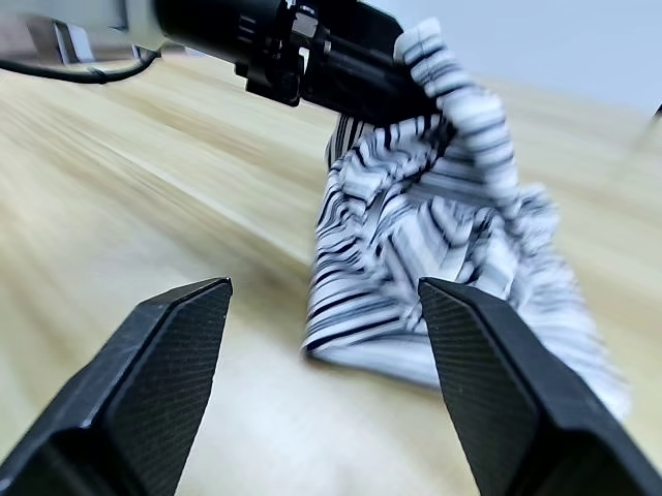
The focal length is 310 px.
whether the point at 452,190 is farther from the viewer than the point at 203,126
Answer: no
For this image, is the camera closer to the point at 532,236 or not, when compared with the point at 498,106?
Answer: no
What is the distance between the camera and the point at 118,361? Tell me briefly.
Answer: Approximately 0.057 meters.
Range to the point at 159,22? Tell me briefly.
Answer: Roughly 0.147 meters from the viewpoint.
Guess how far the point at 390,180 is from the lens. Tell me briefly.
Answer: The depth is 0.166 meters.
